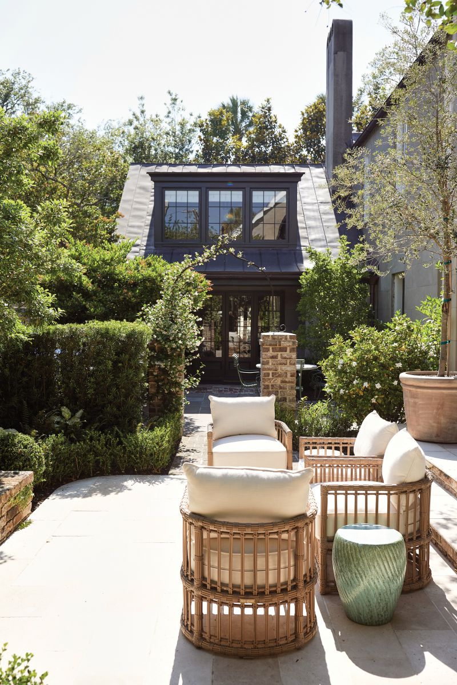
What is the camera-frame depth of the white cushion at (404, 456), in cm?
387.7
